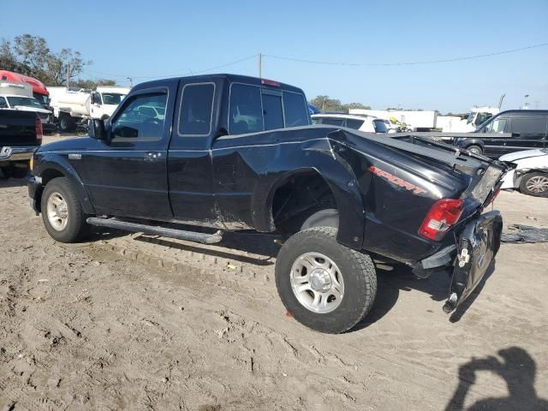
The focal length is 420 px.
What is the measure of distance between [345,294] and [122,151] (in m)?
2.99

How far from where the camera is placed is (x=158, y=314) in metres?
3.79

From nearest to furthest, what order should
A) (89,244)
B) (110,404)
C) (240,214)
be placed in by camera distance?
(110,404) → (240,214) → (89,244)

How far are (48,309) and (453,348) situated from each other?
11.4ft

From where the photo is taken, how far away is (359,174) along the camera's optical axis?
3158 millimetres

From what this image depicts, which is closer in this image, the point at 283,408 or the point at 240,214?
the point at 283,408

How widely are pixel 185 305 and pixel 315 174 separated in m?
1.74

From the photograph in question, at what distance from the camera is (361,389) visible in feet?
9.31

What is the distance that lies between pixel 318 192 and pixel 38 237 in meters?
4.19

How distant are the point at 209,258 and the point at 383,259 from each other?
2394 millimetres

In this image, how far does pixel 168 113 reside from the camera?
4453mm

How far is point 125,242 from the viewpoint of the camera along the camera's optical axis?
575 centimetres

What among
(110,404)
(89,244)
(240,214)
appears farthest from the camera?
(89,244)

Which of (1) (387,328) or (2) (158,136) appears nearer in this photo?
(1) (387,328)

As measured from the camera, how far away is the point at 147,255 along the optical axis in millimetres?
5289

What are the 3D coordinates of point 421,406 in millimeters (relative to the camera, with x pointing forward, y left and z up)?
(2680, -932, -1267)

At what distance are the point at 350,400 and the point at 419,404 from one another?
43 centimetres

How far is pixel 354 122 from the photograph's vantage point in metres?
13.5

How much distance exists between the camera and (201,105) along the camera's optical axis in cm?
425

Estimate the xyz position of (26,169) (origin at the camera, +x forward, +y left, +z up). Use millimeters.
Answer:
(10977, 6386, 919)

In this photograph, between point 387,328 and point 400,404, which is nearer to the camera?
point 400,404

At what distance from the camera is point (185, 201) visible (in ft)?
14.3

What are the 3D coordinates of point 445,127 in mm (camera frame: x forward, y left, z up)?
(35125, -14202, 6481)
